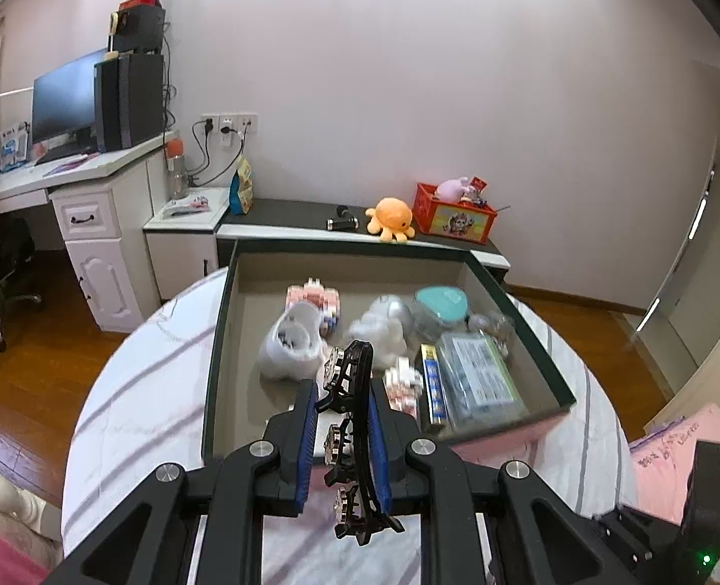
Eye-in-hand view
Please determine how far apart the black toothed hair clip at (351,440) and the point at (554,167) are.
Looks like 177.0 cm.

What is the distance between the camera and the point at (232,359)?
Somewhere near 24.1 cm.

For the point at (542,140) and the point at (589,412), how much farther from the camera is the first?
Roughly 98.3 cm.

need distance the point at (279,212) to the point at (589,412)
It's about 121.0 cm.

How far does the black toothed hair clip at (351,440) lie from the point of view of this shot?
Looks like 10.8 cm.

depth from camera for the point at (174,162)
103.0 cm.

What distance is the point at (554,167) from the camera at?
That's 133.2 cm.

